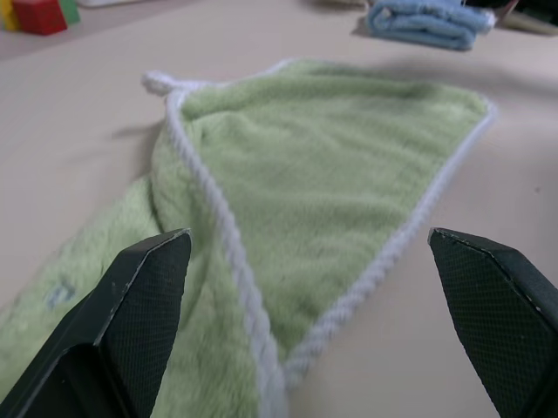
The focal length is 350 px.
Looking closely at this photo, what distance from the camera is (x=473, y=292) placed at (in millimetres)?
79

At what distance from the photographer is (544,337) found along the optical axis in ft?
0.191

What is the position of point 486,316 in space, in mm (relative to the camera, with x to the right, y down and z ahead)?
(45, 23, 74)

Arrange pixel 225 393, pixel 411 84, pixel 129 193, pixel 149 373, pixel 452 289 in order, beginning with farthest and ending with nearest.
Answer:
1. pixel 411 84
2. pixel 129 193
3. pixel 225 393
4. pixel 452 289
5. pixel 149 373

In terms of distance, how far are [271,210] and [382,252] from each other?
0.063 m

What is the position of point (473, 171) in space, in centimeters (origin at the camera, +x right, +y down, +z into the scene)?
(13.4, -2.6, 23.5)

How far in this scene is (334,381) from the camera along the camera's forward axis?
0.420 ft

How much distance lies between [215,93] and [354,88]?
5.09 inches

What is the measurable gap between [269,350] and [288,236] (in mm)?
65

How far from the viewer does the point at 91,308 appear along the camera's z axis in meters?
0.061

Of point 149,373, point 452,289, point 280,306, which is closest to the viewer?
point 149,373

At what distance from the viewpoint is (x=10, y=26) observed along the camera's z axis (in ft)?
1.510

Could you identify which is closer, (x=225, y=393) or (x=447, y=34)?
(x=225, y=393)

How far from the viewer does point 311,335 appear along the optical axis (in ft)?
0.459

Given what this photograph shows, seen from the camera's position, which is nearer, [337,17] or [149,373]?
[149,373]

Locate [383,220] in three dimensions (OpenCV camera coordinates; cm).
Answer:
(5.8, 0.6, 19.3)

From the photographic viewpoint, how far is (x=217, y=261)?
0.151m

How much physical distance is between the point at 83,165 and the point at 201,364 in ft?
0.571

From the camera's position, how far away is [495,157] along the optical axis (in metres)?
0.250

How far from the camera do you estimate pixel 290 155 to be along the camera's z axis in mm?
233

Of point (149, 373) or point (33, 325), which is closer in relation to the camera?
point (149, 373)

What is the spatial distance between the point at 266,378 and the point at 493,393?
0.231ft

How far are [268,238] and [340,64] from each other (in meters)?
0.253
